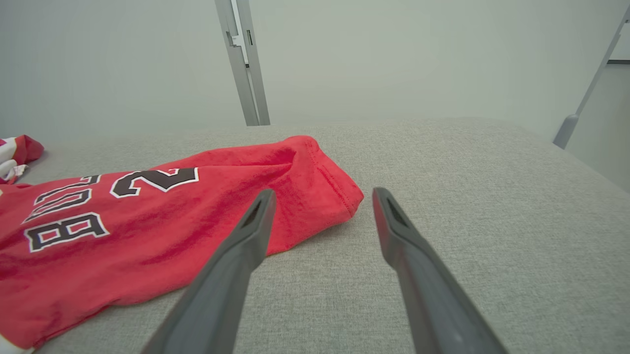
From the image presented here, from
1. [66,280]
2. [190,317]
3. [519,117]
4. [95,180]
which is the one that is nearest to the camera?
[190,317]

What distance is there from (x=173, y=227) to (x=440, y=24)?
72.3cm

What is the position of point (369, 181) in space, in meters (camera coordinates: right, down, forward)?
(0.064, 0.006, 0.275)

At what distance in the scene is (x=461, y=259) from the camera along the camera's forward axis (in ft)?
0.634

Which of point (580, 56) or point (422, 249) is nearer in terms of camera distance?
point (422, 249)

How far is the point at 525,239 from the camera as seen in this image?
20.5 centimetres

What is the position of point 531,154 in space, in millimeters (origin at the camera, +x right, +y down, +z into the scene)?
(293, -30, 318)

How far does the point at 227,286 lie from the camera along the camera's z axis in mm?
64

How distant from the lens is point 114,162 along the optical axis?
35.1 centimetres

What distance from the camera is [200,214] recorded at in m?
0.206

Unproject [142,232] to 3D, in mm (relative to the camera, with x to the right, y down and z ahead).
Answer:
(-143, 47, 201)

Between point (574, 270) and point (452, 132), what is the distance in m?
0.244

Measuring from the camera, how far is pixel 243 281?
7.4 centimetres

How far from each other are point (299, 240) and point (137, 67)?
765mm

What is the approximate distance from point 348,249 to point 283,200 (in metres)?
0.069

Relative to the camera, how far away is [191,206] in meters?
0.212

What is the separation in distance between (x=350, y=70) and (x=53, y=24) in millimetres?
812

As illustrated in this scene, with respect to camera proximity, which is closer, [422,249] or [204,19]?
[422,249]

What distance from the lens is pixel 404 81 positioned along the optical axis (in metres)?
0.676

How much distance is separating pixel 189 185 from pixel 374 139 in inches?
10.11

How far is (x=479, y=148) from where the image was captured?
1.086 ft

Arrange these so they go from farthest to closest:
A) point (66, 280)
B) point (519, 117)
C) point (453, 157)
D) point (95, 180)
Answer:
1. point (519, 117)
2. point (453, 157)
3. point (95, 180)
4. point (66, 280)

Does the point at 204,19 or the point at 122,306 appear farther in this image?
the point at 204,19
